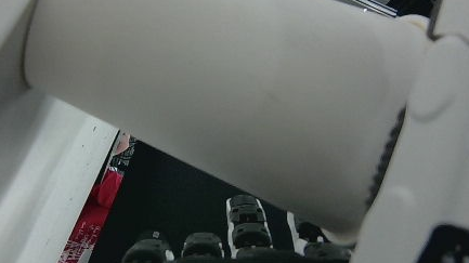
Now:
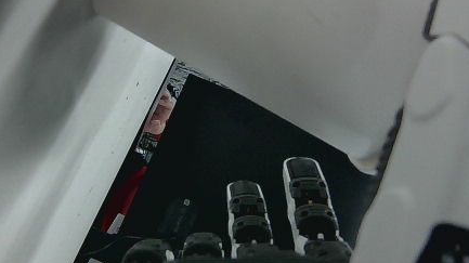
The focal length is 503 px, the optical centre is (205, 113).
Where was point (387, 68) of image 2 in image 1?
[349, 153]
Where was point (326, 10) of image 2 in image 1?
[281, 90]
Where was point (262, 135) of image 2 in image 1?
hidden
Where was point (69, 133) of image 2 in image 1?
[12, 205]
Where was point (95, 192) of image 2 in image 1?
[54, 241]
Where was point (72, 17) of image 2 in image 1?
out of view
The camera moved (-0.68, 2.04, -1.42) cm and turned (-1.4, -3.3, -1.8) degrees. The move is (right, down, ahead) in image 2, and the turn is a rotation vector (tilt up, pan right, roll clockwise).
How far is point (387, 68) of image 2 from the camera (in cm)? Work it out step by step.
Same point in image 1: (349, 153)
Lens distortion: small
Corrected for the turn = (349, 153) rotated by (1.4, 3.3, 1.8) degrees = (379, 146)
Disparity in y = 146 − 68 = 78 px
Pixels from centre = 146 − 113 = 33 px
Depth = (focal length × move down − pixels from centre × move ahead) / disparity = (503 × 2.04 − 33 × (-1.42)) / 78 = (1026.12 − (-46.86)) / 78 = 1072.98 / 78 = 13.8 cm
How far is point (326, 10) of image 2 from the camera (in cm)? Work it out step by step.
Same point in image 1: (281, 90)
Lens distortion: small
Corrected for the turn = (281, 90) rotated by (1.4, 3.3, 1.8) degrees = (312, 80)
Disparity in y = 80 − 10 = 70 px
Pixels from centre = 80 − 113 = -33 px
Depth = (focal length × move down − pixels from centre × move ahead) / disparity = (503 × 2.04 − (-33) × (-1.42)) / 70 = (1026.12 − 46.86) / 70 = 979.26 / 70 = 14.0 cm
